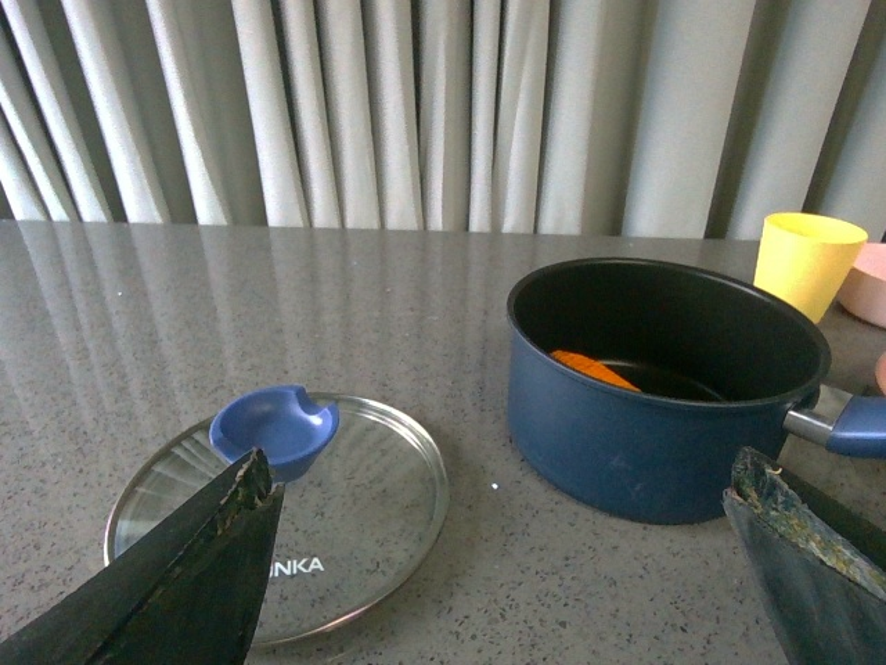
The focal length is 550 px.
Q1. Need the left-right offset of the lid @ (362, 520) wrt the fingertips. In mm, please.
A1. 50 mm left

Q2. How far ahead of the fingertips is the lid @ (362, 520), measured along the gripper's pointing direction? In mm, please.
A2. 124 mm

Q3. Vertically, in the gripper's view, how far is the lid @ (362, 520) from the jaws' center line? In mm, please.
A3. 154 mm down

